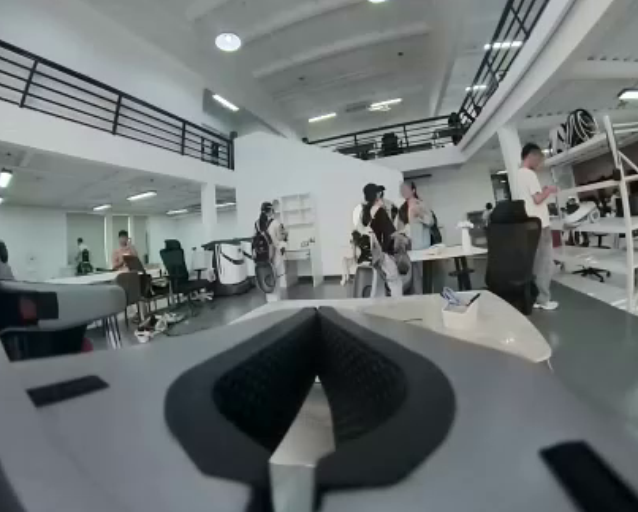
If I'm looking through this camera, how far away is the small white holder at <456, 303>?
0.79 m from the camera.
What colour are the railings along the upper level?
The railings are black.
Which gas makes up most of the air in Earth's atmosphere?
Nitrogen makes up most of the air in Earth's atmosphere.
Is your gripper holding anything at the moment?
No, my gripper doesn't appear to be holding anything.
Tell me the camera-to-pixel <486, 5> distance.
Maybe 2.58 m.
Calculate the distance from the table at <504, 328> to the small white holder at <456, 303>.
About 0.18 m.
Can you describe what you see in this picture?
I see a bright, two-level workspace with several people standing around, desks, office chairs and shelves, and a pale table with a small white container of items in front of my gripper.
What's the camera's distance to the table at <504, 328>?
The depth is 0.69 m.
